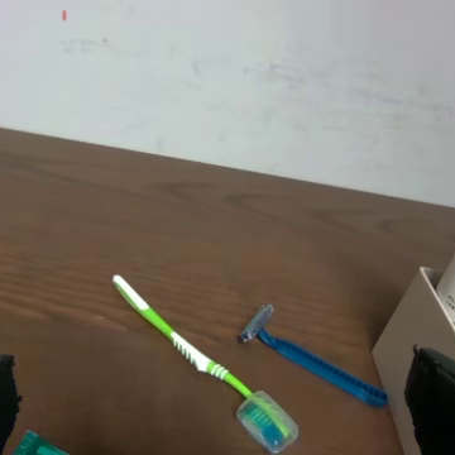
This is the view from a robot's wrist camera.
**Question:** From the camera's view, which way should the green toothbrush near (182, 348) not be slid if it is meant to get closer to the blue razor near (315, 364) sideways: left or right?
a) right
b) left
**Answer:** b

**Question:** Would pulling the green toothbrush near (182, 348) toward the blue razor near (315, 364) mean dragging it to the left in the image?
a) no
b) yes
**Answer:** a

